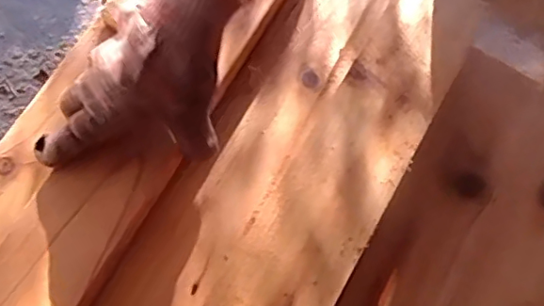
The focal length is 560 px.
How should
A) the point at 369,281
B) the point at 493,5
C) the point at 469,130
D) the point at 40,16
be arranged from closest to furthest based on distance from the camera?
the point at 369,281, the point at 469,130, the point at 40,16, the point at 493,5

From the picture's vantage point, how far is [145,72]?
342 mm

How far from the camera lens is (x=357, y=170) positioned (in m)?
0.400

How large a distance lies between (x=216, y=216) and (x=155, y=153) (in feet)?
0.209

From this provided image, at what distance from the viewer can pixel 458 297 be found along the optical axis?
0.418 m

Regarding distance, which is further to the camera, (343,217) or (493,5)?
(493,5)

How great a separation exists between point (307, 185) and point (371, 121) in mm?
71

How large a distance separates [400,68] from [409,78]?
0.011 metres

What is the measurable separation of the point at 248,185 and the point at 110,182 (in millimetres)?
103

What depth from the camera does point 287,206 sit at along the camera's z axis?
14.93 inches

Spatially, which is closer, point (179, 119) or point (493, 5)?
point (179, 119)

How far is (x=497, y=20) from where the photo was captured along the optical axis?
0.819 meters

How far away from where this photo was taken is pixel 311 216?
380 millimetres

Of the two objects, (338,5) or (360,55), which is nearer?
(360,55)

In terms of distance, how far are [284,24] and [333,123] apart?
122mm

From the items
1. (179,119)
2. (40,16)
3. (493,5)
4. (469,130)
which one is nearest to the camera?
(179,119)

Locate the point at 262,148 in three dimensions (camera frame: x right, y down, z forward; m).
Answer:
(-0.008, -0.003, 0.437)

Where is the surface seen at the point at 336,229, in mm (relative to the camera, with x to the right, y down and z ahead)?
(43, 52, 380)

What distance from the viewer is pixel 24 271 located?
0.351 metres

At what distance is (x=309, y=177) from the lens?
392 mm

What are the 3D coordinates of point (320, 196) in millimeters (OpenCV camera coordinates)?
(33, 30, 387)

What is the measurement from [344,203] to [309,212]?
0.026m

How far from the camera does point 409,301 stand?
411mm
